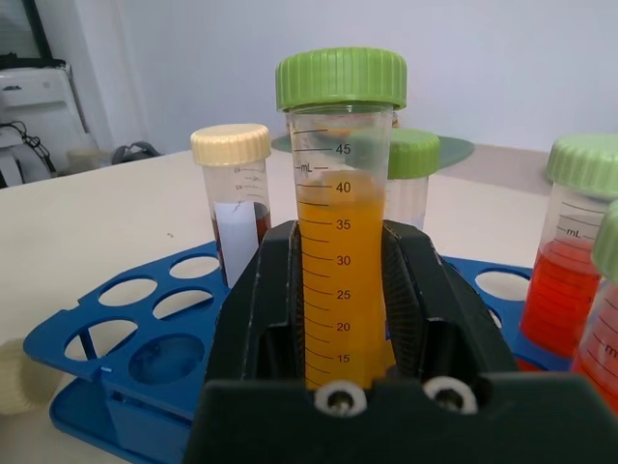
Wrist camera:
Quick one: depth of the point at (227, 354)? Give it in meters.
0.063

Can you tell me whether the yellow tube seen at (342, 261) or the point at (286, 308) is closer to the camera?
point at (286, 308)

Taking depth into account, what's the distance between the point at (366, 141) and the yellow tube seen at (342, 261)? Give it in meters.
0.030

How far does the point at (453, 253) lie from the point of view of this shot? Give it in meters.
0.284

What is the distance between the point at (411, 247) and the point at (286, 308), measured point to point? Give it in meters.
0.035

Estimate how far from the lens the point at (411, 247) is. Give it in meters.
0.086

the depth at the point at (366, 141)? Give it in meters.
0.091

